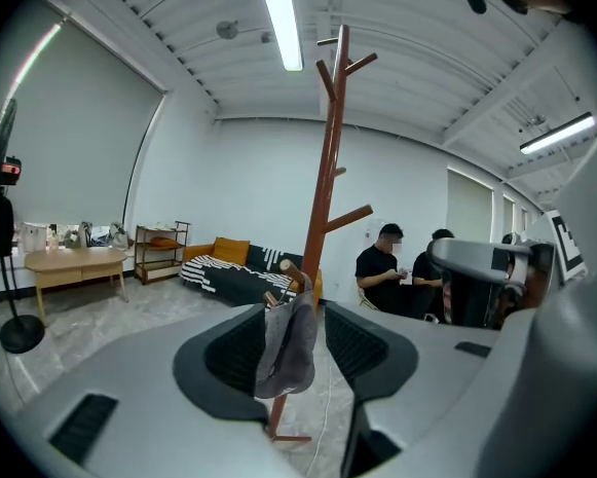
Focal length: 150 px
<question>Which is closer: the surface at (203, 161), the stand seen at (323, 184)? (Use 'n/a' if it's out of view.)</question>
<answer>the stand seen at (323, 184)</answer>
